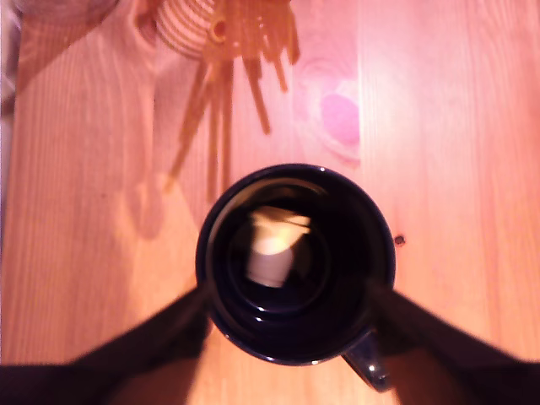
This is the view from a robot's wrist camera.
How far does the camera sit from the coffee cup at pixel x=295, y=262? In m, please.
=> Roughly 0.220 m
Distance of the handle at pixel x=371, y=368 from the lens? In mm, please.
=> Roughly 167 mm
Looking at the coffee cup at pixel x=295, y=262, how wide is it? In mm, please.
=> Roughly 82 mm
